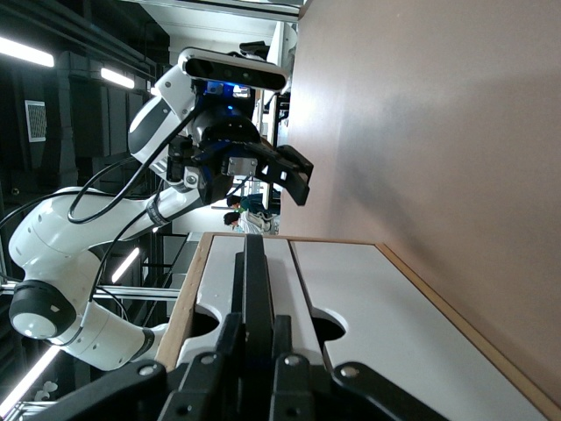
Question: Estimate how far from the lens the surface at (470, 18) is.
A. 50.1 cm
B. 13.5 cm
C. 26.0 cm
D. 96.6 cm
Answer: C

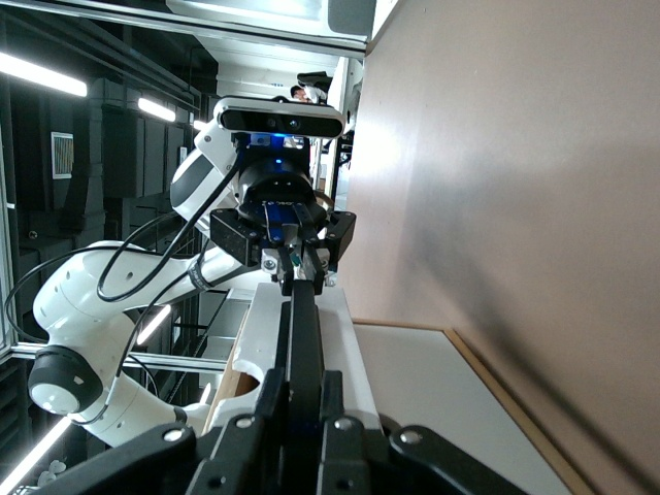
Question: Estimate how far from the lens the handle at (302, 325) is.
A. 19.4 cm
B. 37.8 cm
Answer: A

